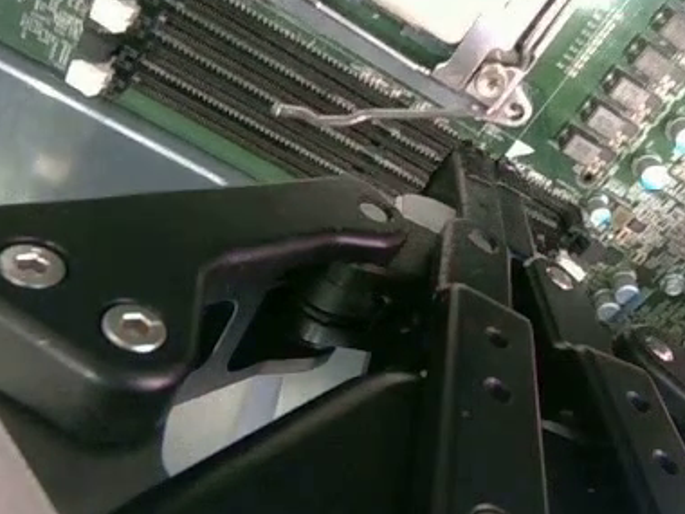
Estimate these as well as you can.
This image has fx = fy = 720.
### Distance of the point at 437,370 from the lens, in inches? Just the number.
3.3

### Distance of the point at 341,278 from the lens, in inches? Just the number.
4.2

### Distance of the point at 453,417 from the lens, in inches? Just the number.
2.9

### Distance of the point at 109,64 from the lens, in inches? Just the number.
7.7

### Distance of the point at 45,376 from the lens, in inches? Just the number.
2.7

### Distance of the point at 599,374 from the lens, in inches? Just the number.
3.7

